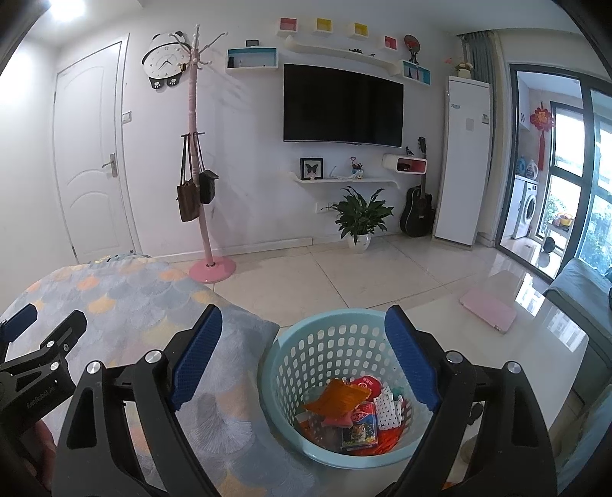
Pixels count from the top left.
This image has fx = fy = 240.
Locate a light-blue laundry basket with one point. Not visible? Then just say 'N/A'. (283, 367)
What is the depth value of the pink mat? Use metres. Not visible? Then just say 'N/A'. 0.69 m
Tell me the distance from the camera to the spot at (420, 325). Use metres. 0.66 m
